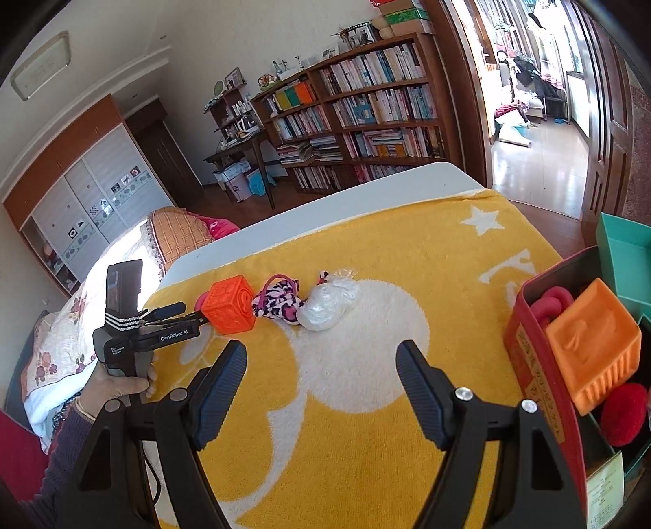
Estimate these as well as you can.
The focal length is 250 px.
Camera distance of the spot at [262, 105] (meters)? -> 1.850 meters
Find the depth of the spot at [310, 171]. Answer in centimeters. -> 212.3 centimeters
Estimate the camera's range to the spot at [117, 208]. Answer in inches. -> 105.5 inches
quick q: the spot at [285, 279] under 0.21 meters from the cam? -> no
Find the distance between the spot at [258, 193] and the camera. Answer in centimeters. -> 292.3 centimeters
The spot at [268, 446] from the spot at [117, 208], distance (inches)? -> 158.6 inches
